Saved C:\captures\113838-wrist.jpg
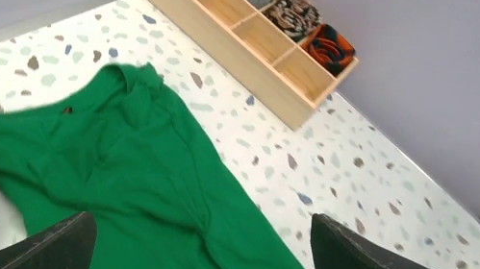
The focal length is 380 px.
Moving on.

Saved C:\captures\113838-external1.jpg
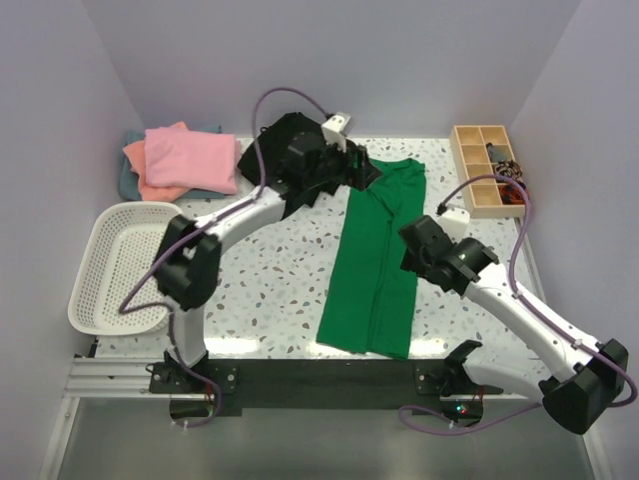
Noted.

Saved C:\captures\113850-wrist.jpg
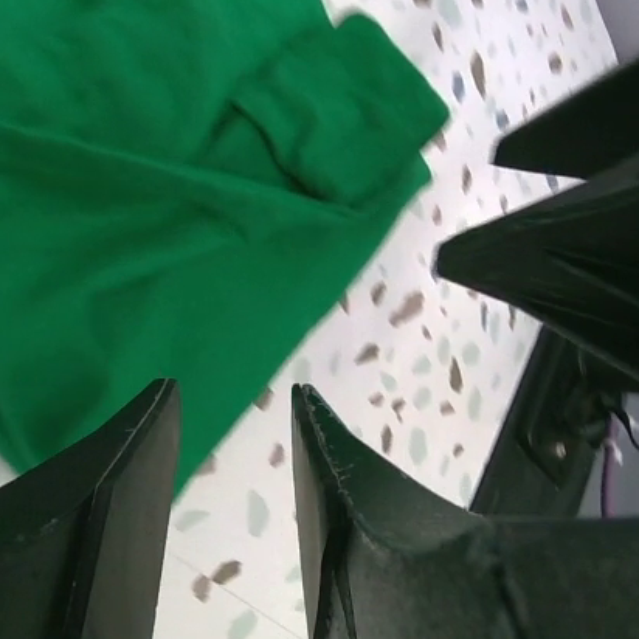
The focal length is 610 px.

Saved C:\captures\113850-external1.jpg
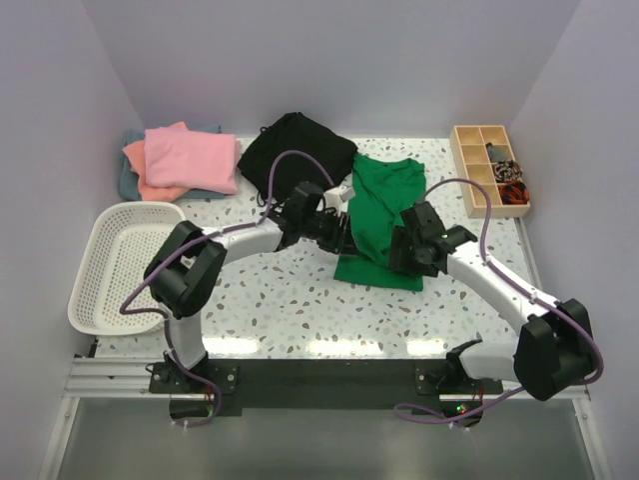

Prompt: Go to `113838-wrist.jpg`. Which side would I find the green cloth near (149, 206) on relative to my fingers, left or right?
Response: left

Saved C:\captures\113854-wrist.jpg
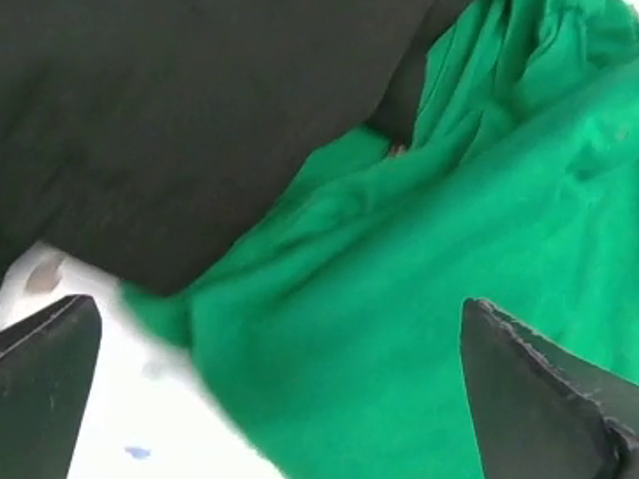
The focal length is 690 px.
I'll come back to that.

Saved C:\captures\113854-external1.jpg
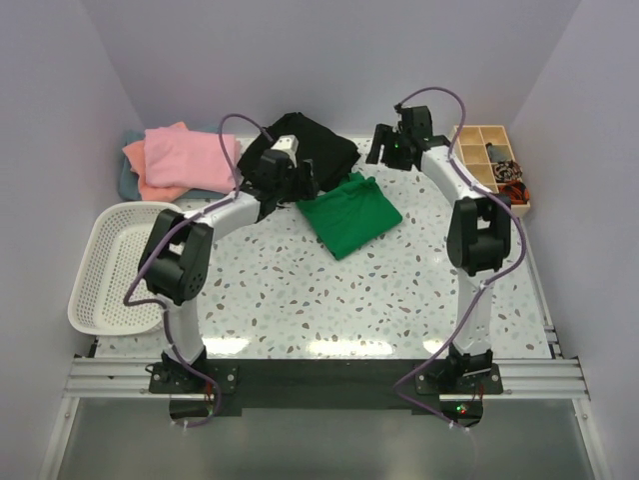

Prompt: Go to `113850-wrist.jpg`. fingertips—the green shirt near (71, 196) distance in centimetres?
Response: 8.6 centimeters

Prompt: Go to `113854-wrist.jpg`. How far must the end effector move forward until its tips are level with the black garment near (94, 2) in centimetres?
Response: 7.2 centimeters

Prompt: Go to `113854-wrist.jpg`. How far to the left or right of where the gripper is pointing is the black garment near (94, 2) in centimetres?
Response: 4.7 centimeters to the left

